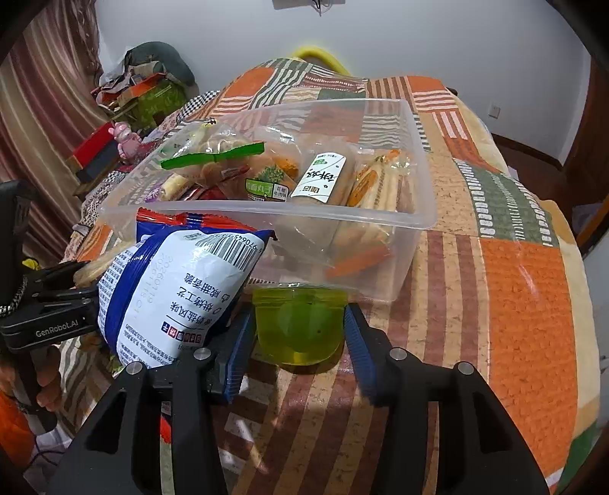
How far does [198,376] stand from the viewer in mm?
62

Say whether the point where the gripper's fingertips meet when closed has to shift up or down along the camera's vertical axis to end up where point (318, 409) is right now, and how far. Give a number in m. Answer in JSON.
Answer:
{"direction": "down", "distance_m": 0.045}

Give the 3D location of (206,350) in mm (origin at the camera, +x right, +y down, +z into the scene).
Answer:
(-32, 35, 75)

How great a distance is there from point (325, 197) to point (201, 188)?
0.115 m

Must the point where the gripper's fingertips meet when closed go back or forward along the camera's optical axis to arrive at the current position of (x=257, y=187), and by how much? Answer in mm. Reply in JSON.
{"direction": "forward", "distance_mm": 51}

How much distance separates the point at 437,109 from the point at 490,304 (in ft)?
1.547

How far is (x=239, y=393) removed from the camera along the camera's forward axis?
11.4cm

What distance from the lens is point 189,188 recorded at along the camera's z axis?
0.197 m

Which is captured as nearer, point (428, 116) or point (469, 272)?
point (469, 272)

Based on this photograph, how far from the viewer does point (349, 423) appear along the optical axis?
94 mm

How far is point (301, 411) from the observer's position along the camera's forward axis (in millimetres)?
104

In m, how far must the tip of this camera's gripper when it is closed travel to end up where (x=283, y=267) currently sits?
0.030

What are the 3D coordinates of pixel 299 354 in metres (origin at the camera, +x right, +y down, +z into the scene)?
(0.001, 0.049, 0.107)

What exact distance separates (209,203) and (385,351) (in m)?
0.103

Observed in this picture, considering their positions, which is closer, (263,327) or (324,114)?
(263,327)

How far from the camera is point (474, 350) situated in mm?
101

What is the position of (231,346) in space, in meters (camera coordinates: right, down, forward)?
(-0.024, 0.034, 0.079)

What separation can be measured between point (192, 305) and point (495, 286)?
178 millimetres

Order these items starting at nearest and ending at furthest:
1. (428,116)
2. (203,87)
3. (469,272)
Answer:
1. (469,272)
2. (428,116)
3. (203,87)

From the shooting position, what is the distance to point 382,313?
0.131m

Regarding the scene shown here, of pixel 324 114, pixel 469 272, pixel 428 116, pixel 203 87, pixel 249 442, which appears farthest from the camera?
pixel 203 87

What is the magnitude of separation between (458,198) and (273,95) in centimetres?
52.0

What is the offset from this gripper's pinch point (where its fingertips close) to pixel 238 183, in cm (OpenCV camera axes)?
(-5.0, -9.5, 5.9)

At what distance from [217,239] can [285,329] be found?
2.01 inches

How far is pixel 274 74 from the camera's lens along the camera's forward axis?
58.3 centimetres

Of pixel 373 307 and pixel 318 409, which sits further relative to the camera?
pixel 373 307

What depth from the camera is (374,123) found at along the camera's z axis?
0.605ft
